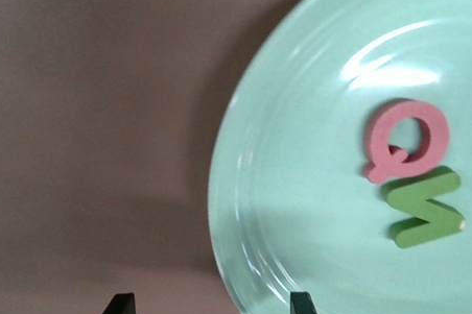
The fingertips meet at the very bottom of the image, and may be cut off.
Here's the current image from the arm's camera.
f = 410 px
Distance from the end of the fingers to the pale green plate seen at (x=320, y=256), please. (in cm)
The pale green plate seen at (x=320, y=256) is 5.3 cm away.
